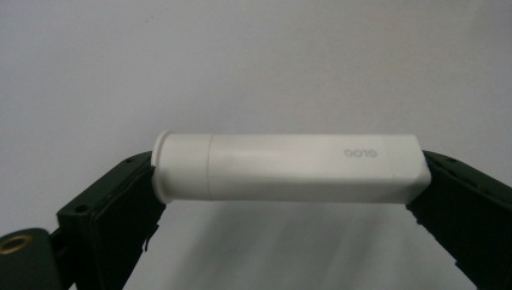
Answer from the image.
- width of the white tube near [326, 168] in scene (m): 0.020
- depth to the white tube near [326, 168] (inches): 3.0
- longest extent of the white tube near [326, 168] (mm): 79
